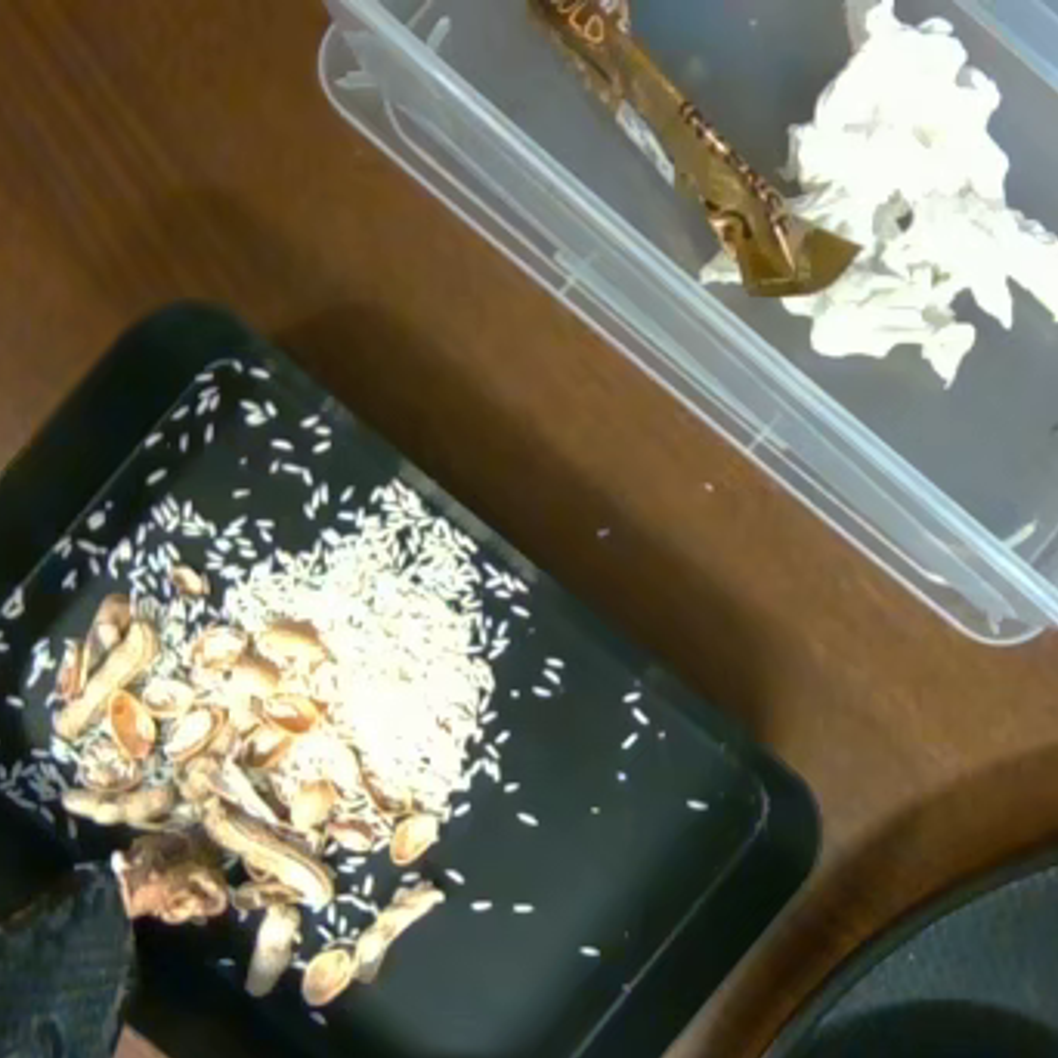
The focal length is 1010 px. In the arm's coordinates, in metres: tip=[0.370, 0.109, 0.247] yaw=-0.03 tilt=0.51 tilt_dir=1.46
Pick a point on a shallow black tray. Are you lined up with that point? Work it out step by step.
Shallow black tray: pixel (505, 1022)
Spot straight below the gripper: (590, 700)
Error right in the picture ≈ -0.027 m
Error up in the picture ≈ -0.110 m
Picture right, in the arm's axes = (cos(yaw), sin(yaw)) = (cos(-0.03), sin(-0.03)) = (1.000, -0.030)
Picture up, in the arm's axes = (-sin(yaw), cos(yaw)) = (0.030, 1.000)
Move = error right × picture right + error up × picture up = -0.027 × (1.000, -0.030) + (-0.110) × (0.030, 1.000) = (-0.030, -0.109) m
New position = tip + move = (0.370, 0.109) + (-0.030, -0.109) = (0.340, 0.000) m
Length of the move = √((-0.030)² + (-0.109)²) = 0.113 m
Lined up (within 0.02 m)? 0.113 ≥ 0.02, so no
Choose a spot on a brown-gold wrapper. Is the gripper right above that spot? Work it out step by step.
Brown-gold wrapper: pixel (793, 258)
Spot straight below the gripper: (590, 700)
Error right in the picture ≈ 0.061 m
Error up in the picture ≈ 0.141 m
Picture right, in the arm's axes = (cos(yaw), sin(yaw)) = (cos(-0.03), sin(-0.03)) = (1.000, -0.030)
Picture up, in the arm's axes = (-sin(yaw), cos(yaw)) = (0.030, 1.000)
Move = error right × picture right + error up × picture up = 0.061 × (1.000, -0.030) + 0.141 × (0.030, 1.000) = (0.065, 0.139) m
New position = tip + move = (0.370, 0.109) + (0.065, 0.139) = (0.435, 0.248) m
Length of the move = √(0.065² + 0.139²) = 0.153 m
Lined up (within 0.02 m)? 0.153 ≥ 0.02, so no
